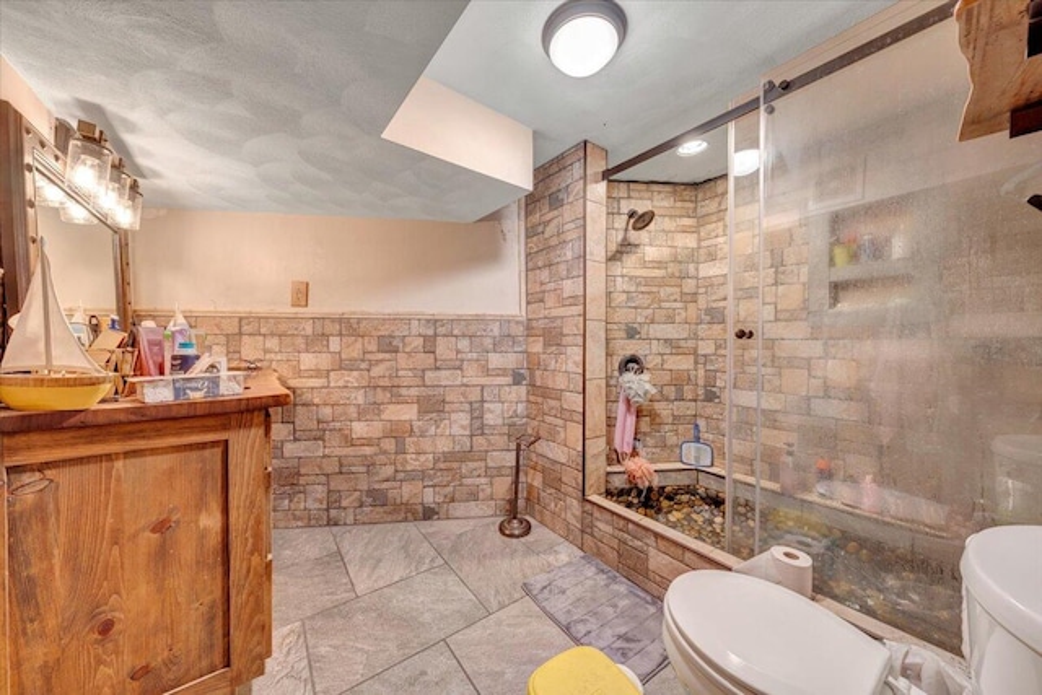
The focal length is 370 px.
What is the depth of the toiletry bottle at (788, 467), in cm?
172.6
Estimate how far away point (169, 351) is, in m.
1.106
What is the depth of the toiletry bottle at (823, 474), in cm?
163.3
